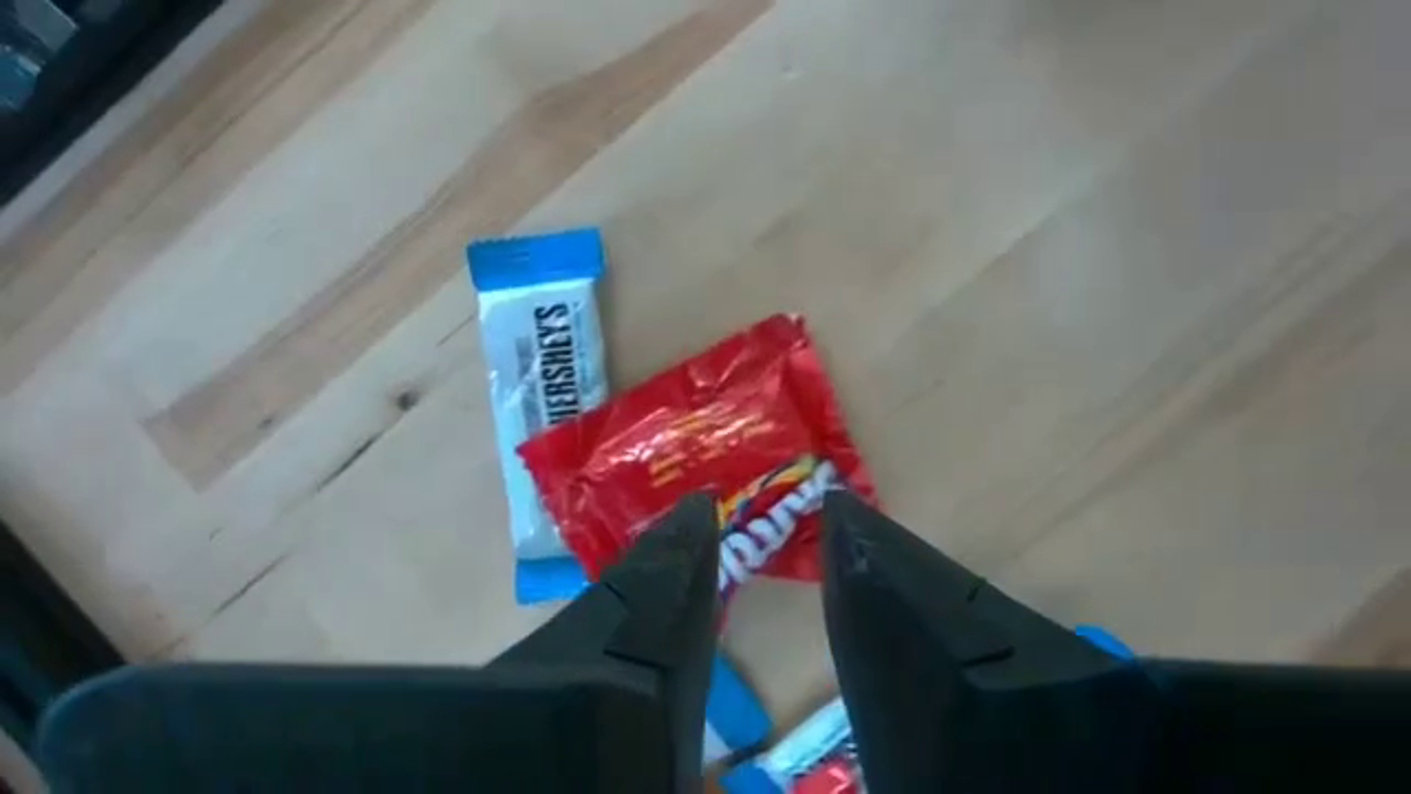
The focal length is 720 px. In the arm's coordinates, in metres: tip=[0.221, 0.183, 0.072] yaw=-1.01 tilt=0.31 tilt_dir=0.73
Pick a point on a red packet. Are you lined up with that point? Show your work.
Red packet: at (702, 468)
Where the gripper would land: (767, 466)
Offset right in the image: about -0.017 m
Offset up in the image: about 0.000 m
Image right, in the arm's axes = (cos(yaw), sin(yaw)) = (cos(-1.01), sin(-1.01)) = (0.532, -0.847)
Image up, in the arm's axes = (-sin(yaw), cos(yaw)) = (0.847, 0.532)
Move = offset right * image right + offset up * image up = -0.017 * (0.532, -0.847) + 0.000 * (0.847, 0.532) = (-0.009, 0.014) m
Goal = tip + move = (0.221, 0.183) + (-0.009, 0.014) = (0.212, 0.197) m
Length of the move = sqrt((-0.009)^2 + 0.014^2) = 0.017 m
Lined up (within 0.02 m)? 0.017 < 0.02, so yes
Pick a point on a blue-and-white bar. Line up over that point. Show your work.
Blue-and-white bar: at (539, 362)
Where the gripper would land: (767, 466)
Offset right in the image: about -0.059 m
Offset up in the image: about 0.026 m
Image right, in the arm's axes = (cos(yaw), sin(yaw)) = (cos(-1.01), sin(-1.01)) = (0.532, -0.847)
Image up, in the arm's axes = (-sin(yaw), cos(yaw)) = (0.847, 0.532)
Move = offset right * image right + offset up * image up = -0.059 * (0.532, -0.847) + 0.026 * (0.847, 0.532) = (-0.009, 0.064) m
Goal = tip + move = (0.221, 0.183) + (-0.009, 0.064) = (0.212, 0.247) m
Length of the move = sqrt((-0.009)^2 + 0.064^2) = 0.065 m
Lined up to begin with (within 0.02 m)? 0.065 >= 0.02, so no
